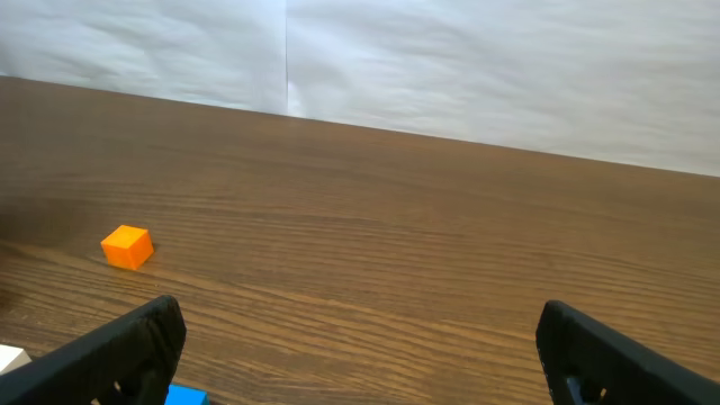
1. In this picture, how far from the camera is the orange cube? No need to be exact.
The orange cube lies at roughly 316 mm from the camera.
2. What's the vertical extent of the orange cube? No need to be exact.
The orange cube rises 24 mm from the table.
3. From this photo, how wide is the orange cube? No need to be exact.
To fit around the orange cube, the fingers should spread 41 mm.
